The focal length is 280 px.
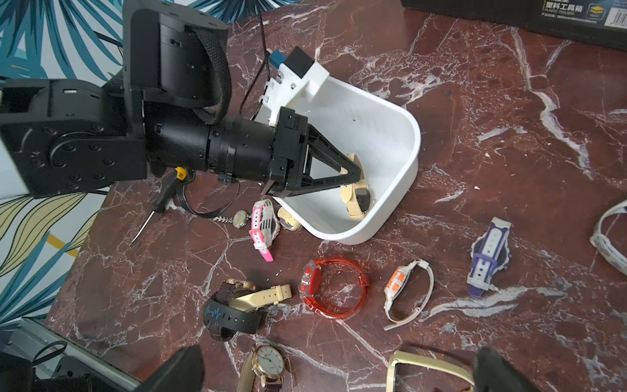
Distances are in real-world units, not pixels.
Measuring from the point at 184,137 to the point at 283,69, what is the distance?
0.394 feet

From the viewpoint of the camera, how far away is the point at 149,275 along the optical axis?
1.617 ft

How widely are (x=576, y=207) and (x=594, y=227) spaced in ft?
0.069

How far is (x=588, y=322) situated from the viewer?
21.9cm

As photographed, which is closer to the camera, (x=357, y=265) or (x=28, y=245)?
(x=357, y=265)

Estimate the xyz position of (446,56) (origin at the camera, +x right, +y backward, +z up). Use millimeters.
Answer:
(189, -388, 184)

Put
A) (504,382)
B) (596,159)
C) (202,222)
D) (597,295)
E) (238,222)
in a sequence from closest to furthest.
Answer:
(504,382) → (597,295) → (596,159) → (238,222) → (202,222)

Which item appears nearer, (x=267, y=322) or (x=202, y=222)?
(x=267, y=322)

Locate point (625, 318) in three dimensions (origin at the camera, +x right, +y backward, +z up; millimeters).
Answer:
(254, -210, -93)

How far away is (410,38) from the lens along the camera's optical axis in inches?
17.00

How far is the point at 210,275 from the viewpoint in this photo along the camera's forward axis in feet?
1.415

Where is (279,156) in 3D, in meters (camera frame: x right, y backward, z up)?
(-0.029, -0.251, 0.033)

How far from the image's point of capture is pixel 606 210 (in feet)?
0.792

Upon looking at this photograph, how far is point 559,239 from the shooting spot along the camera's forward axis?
25.0cm

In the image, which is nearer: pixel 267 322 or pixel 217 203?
pixel 267 322

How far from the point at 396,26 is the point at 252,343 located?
1.610 ft

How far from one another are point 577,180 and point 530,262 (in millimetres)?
91

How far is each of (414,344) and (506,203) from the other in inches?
6.55

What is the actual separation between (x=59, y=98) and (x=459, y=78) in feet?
1.359

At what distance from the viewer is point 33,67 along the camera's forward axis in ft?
2.026

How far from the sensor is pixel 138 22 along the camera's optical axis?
19.9 cm

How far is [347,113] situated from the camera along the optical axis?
1.360 feet

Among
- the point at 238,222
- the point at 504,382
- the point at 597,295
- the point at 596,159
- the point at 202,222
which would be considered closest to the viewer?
the point at 504,382
